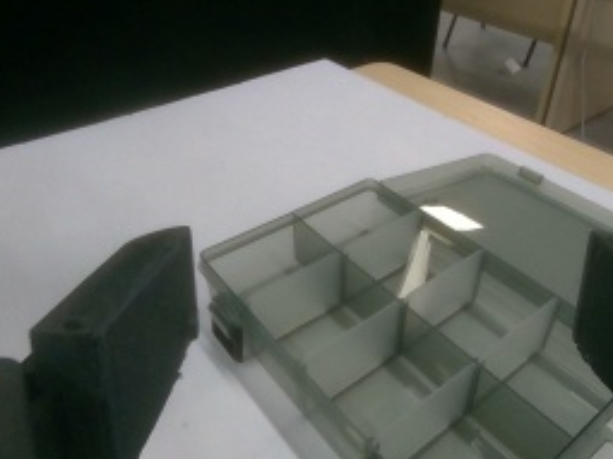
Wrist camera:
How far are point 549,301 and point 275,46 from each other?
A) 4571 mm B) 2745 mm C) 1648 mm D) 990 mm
D)
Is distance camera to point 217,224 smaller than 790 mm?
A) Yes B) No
A)
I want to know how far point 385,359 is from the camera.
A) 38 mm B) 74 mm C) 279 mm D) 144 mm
C)
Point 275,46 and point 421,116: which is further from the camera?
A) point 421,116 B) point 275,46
B)
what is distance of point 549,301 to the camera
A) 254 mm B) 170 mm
A)
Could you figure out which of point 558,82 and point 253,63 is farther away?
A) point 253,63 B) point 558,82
B)
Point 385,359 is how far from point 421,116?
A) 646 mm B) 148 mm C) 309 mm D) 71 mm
C)
